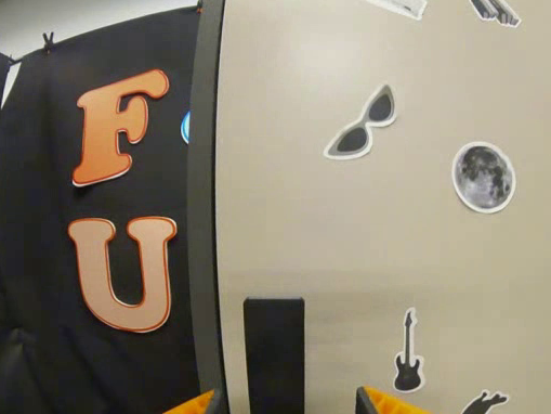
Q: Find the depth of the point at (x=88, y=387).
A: The point at (x=88, y=387) is at a depth of 0.753 meters.
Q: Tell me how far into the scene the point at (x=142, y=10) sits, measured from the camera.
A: The point at (x=142, y=10) lies at roughly 0.953 meters from the camera.
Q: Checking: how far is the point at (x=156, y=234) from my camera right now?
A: The estimated depth of the point at (x=156, y=234) from the camera is 0.771 meters.
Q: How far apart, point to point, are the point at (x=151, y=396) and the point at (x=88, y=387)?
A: As the crow flies, the point at (x=151, y=396) to the point at (x=88, y=387) is 0.205 meters.
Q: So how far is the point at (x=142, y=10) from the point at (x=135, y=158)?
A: The point at (x=142, y=10) and the point at (x=135, y=158) are 0.649 meters apart.
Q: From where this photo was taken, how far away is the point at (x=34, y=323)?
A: In this image, the depth of the point at (x=34, y=323) is roughly 0.798 meters.
